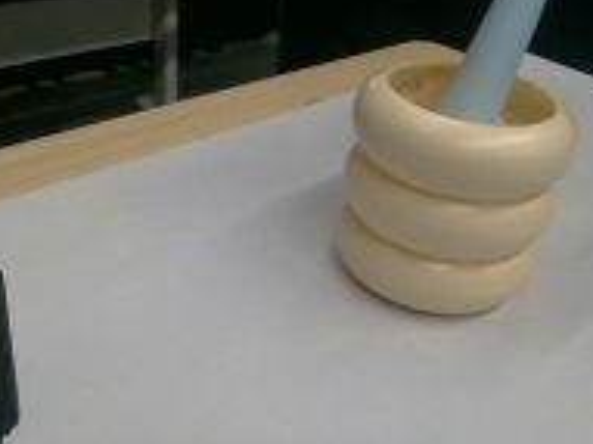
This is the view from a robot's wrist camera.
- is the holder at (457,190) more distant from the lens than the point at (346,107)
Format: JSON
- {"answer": false}
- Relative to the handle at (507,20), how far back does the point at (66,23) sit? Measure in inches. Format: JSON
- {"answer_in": 56.0}
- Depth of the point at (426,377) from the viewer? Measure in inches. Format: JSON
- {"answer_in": 11.7}
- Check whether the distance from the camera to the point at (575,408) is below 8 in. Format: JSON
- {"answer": false}
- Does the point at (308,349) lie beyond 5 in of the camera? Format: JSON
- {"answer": true}
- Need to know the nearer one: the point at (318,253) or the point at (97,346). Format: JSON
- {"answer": "point at (97,346)"}
